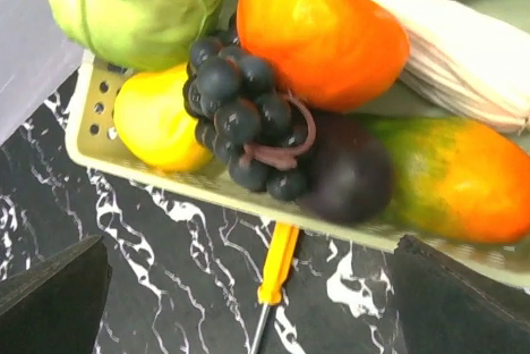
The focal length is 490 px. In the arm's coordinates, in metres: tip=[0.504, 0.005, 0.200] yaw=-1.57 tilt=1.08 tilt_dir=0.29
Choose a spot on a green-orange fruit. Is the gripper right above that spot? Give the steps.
Green-orange fruit: pixel (454, 178)
Going straight down, the gripper lands at: (385, 247)
Offset right in the picture ~ 0.049 m
Offset up in the picture ~ 0.033 m
Picture right, in the arm's axes = (cos(yaw), sin(yaw)) = (cos(-1.57), sin(-1.57)) = (0.001, -1.000)
Picture up, in the arm's axes = (-sin(yaw), cos(yaw)) = (1.000, 0.001)
Move = offset right * picture right + offset up * picture up = 0.049 * (0.001, -1.000) + 0.033 * (1.000, 0.001) = (0.033, -0.049) m
Target = tip + move = (0.504, 0.005) + (0.033, -0.049) = (0.537, -0.044) m
Length of the move = sqrt(0.033**2 + (-0.049)**2) = 0.059 m
Lined up (within 0.02 m)? 0.059 >= 0.02, so no
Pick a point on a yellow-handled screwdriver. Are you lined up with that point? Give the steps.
Yellow-handled screwdriver: pixel (267, 298)
Going straight down, the gripper lands at: (385, 247)
Offset right in the picture ~ -0.075 m
Offset up in the picture ~ -0.032 m
Picture right, in the arm's axes = (cos(yaw), sin(yaw)) = (cos(-1.57), sin(-1.57)) = (0.001, -1.000)
Picture up, in the arm's axes = (-sin(yaw), cos(yaw)) = (1.000, 0.001)
Move = offset right * picture right + offset up * picture up = -0.075 * (0.001, -1.000) + (-0.032) * (1.000, 0.001) = (-0.032, 0.075) m
Target = tip + move = (0.504, 0.005) + (-0.032, 0.075) = (0.472, 0.080) m
Length of the move = sqrt((-0.032)**2 + 0.075**2) = 0.082 m
Lined up (within 0.02 m)? 0.082 >= 0.02, so no
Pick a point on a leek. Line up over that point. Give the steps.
Leek: pixel (467, 53)
Going straight down, the gripper lands at: (385, 247)
Offset right in the picture ~ 0.059 m
Offset up in the picture ~ 0.096 m
Picture right, in the arm's axes = (cos(yaw), sin(yaw)) = (cos(-1.57), sin(-1.57)) = (0.001, -1.000)
Picture up, in the arm's axes = (-sin(yaw), cos(yaw)) = (1.000, 0.001)
Move = offset right * picture right + offset up * picture up = 0.059 * (0.001, -1.000) + 0.096 * (1.000, 0.001) = (0.096, -0.059) m
Target = tip + move = (0.504, 0.005) + (0.096, -0.059) = (0.600, -0.054) m
Length of the move = sqrt(0.096**2 + (-0.059)**2) = 0.113 m
Lined up already (within 0.02 m)? 0.113 >= 0.02, so no
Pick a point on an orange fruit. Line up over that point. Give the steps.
Orange fruit: pixel (317, 9)
Going straight down, the gripper lands at: (385, 247)
Offset right in the picture ~ 0.008 m (as if seen from straight overhead; perspective puts the point's pixel left of the landing spot)
Offset up in the picture ~ 0.096 m
Picture right, in the arm's axes = (cos(yaw), sin(yaw)) = (cos(-1.57), sin(-1.57)) = (0.001, -1.000)
Picture up, in the arm's axes = (-sin(yaw), cos(yaw)) = (1.000, 0.001)
Move = offset right * picture right + offset up * picture up = 0.008 * (0.001, -1.000) + 0.096 * (1.000, 0.001) = (0.096, -0.008) m
Target = tip + move = (0.504, 0.005) + (0.096, -0.008) = (0.600, -0.003) m
Length of the move = sqrt(0.096**2 + (-0.008)**2) = 0.096 m
Lined up already (within 0.02 m)? 0.096 >= 0.02, so no
